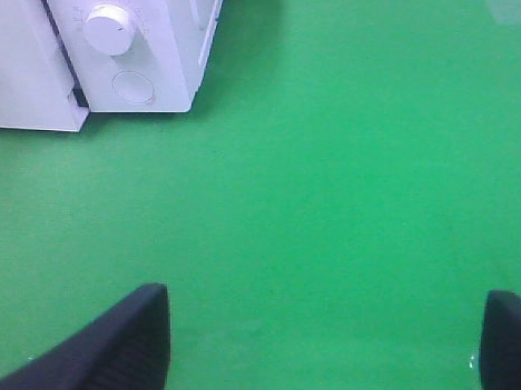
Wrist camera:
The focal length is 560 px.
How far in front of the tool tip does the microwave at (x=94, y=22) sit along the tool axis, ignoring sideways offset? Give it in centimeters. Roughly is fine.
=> 34
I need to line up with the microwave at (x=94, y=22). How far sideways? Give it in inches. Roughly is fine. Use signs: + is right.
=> -7
